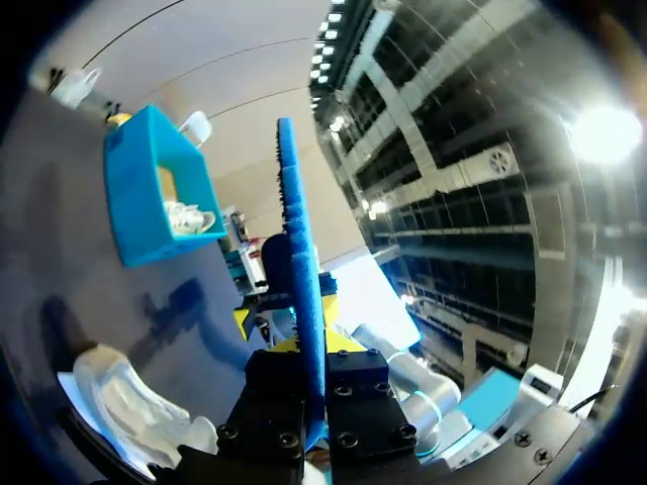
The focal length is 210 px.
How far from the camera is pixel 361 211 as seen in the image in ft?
25.624

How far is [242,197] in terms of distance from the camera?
2418 millimetres

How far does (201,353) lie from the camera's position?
0.427 m

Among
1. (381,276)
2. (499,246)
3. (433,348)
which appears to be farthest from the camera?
(433,348)

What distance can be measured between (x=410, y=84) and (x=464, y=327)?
695.1 cm

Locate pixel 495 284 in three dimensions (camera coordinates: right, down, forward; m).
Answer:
(4.328, 0.909, 3.935)

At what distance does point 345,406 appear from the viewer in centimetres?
6.0

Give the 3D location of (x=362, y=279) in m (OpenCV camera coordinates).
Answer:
(0.411, 0.316, 2.094)

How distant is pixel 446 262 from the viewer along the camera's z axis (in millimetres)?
5444

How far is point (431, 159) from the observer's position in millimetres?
4373

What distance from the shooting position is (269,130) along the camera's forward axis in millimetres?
2231

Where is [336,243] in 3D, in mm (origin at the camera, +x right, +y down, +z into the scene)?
(174, -55, 2486)

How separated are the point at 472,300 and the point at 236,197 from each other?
20.249 ft

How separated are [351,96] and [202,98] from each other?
5810mm

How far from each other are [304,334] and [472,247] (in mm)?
5801

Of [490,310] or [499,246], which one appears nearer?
[499,246]

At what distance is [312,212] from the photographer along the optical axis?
250.0 cm

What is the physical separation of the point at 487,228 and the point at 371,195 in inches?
162.40

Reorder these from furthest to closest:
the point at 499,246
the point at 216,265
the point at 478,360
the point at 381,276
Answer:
the point at 478,360 → the point at 499,246 → the point at 381,276 → the point at 216,265

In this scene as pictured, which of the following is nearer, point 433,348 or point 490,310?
point 490,310

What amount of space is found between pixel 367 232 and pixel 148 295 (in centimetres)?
779.8

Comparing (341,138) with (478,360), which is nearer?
(478,360)

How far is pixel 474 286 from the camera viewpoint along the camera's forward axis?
462.5 cm
